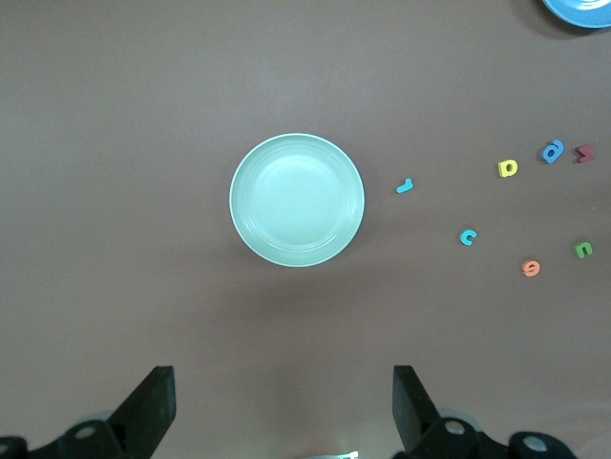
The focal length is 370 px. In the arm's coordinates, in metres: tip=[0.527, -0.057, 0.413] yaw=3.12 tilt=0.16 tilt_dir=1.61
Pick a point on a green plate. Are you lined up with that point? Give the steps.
Green plate: pixel (296, 195)
Where the gripper would land: (298, 209)
Gap right in the image ≈ -0.003 m
Gap up in the image ≈ 0.021 m
Image right, in the arm's axes = (cos(yaw), sin(yaw)) = (cos(3.12), sin(3.12)) = (-1.000, 0.022)
Image up, in the arm's axes = (-sin(yaw), cos(yaw)) = (-0.022, -1.000)
Move = gap right * image right + gap up * image up = -0.003 * (-1.000, 0.022) + 0.021 * (-0.022, -1.000) = (0.003, -0.021) m
Target = tip + move = (0.527, -0.057) + (0.003, -0.021) = (0.530, -0.078) m
Distance to move = sqrt(0.003^2 + (-0.021)^2) = 0.021 m
Lined up (within 0.02 m)? 0.021 >= 0.02, so no
